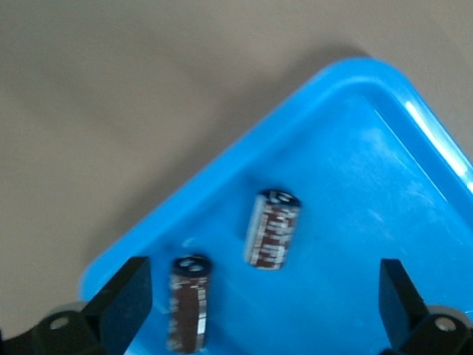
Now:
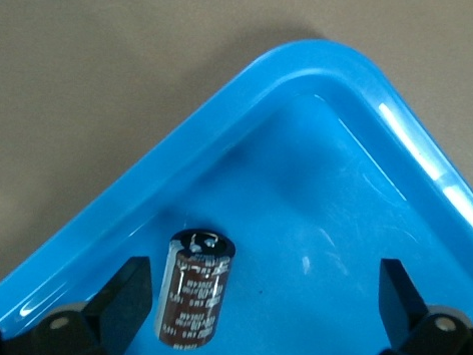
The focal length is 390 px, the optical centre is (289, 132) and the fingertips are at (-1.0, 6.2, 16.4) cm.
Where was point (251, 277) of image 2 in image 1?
[310, 226]
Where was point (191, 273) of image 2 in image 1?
[273, 216]
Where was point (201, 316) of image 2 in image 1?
[278, 247]
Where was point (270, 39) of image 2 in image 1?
[329, 56]
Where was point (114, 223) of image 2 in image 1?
[216, 185]
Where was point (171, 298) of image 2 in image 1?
[259, 233]
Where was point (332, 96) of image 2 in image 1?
[372, 96]
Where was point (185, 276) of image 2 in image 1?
[269, 218]
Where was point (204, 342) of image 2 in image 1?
[279, 266]
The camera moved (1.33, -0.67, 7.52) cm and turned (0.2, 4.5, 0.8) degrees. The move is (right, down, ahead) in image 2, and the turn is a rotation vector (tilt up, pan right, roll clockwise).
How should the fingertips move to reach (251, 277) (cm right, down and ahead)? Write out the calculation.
Same point in image 1: (310, 226)
Lens distortion: small
Corrected for the turn = (310, 226) rotated by (-0.2, -4.5, -0.8) degrees = (281, 227)
Parallax in y = 227 - 277 = -50 px
Pixels from centre = 227 - 132 = 95 px
Depth = (focal length * move down - pixels from centre * move ahead) / parallax = (390 * (-0.67) - 95 * 7.52) / (-50) = (-261.3 - 714.4) / (-50) = -975.7 / (-50) = 19.5 cm
Right of the camera = (x - centre x) * depth / focal length = (251 - 289) * 19.5 / 390 = -1.9 cm
Down from the camera = (y - centre y) * depth / focal length = (277 - 132) * 19.5 / 390 = 7.2 cm
From the fingertips = (right, down, depth) - fingertips = (-1.9, 7.2, 19.5) - (-1.0, 6.2, 16.4) = (-0.9, 1.0, 3.1) cm
Between the fingers? no
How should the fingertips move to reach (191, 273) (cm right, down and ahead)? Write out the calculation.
Same point in image 1: (273, 216)
Lens distortion: small
Corrected for the turn = (273, 216) rotated by (-0.2, -4.5, -0.8) degrees = (243, 218)
Parallax in y = 218 - 273 = -55 px
Pixels from centre = 218 - 132 = 86 px
Depth = (focal length * move down - pixels from centre * move ahead) / parallax = (390 * (-0.67) - 86 * 7.52) / (-55) = (-261.3 - 646.72) / (-55) = -908.02 / (-55) = 16.5 cm
Right of the camera = (x - centre x) * depth / focal length = (191 - 289) * 16.5 / 390 = -4.1 cm
Down from the camera = (y - centre y) * depth / focal length = (273 - 132) * 16.5 / 390 = 6.0 cm
From the fingertips = (right, down, depth) - fingertips = (-4.1, 6.0, 16.5) - (-1.0, 6.2, 16.4) = (-3.1, -0.2, 0.1) cm
Between the fingers? maybe
